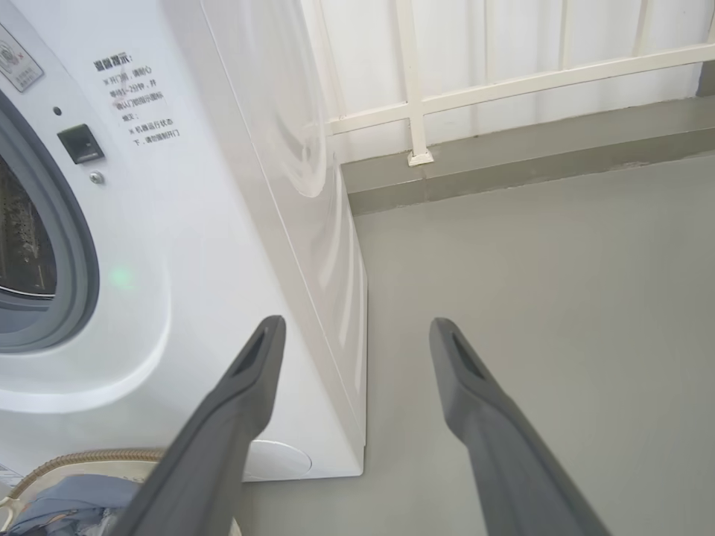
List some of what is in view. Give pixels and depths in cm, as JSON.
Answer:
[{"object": "glossy white washing machine", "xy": [205, 223], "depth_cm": 21.8}, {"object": "grey rubber gasket", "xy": [71, 245], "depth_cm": 25.5}]

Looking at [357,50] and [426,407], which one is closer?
[426,407]

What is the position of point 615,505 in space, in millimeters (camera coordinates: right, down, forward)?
(259, 238, 361)

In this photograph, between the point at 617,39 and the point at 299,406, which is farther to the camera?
the point at 617,39

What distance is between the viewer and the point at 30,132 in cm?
20.9

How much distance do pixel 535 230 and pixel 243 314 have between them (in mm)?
651

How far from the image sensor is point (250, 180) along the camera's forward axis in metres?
0.23

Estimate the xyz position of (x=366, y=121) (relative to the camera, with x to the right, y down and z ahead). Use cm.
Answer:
(2.0, -34.3, 85.6)

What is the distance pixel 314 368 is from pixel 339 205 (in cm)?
28.3

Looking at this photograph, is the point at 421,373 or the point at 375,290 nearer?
the point at 421,373

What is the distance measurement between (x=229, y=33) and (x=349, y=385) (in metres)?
0.35

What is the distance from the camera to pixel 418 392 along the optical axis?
0.52 metres

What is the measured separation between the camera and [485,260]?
0.70 m

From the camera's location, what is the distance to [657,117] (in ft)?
2.81

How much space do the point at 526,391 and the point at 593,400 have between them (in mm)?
76

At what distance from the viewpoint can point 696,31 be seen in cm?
77.3

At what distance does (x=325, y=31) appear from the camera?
2.453 feet

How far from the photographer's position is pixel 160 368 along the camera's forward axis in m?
0.30
